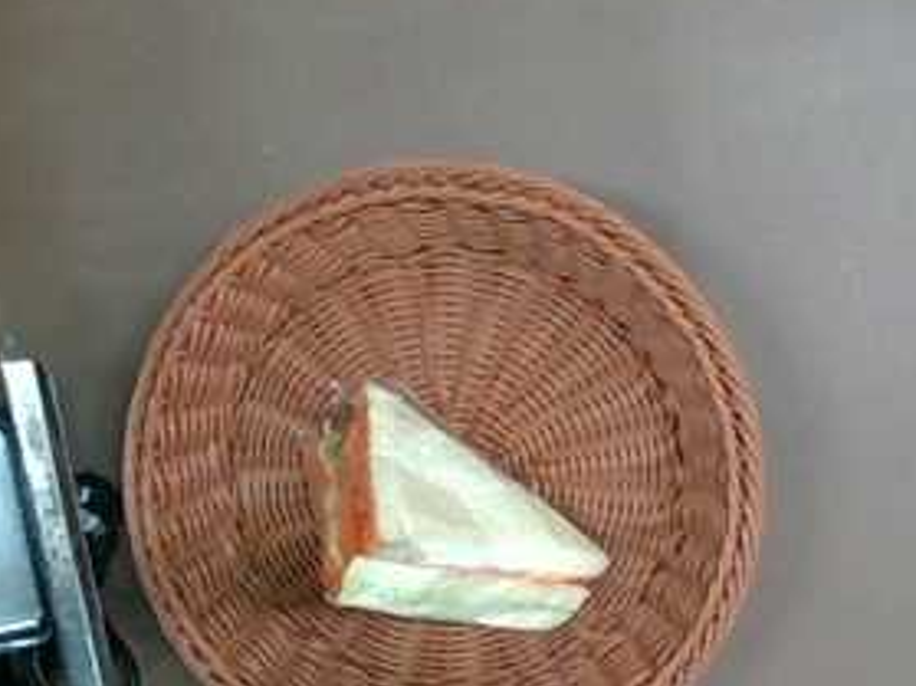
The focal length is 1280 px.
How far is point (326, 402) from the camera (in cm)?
60.6
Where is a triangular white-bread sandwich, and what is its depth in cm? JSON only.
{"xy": [431, 530], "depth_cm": 52.7}
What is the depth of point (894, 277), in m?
0.619
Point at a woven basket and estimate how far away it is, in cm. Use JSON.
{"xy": [484, 290], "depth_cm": 60.5}
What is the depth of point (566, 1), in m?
0.601
